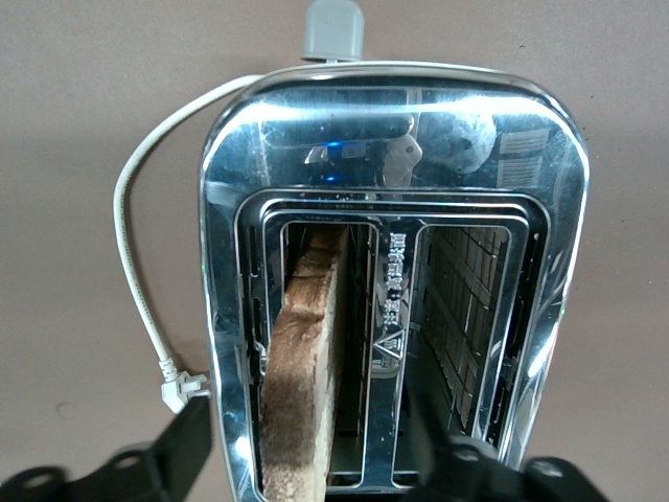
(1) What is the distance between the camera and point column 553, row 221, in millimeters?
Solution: 151mm
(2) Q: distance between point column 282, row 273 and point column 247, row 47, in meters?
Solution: 0.209m
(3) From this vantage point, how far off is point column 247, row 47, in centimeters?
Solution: 29.1cm
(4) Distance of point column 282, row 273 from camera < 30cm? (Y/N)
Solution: Y
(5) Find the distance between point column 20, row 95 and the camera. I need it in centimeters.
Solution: 29.9cm
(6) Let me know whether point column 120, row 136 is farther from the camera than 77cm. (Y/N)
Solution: N
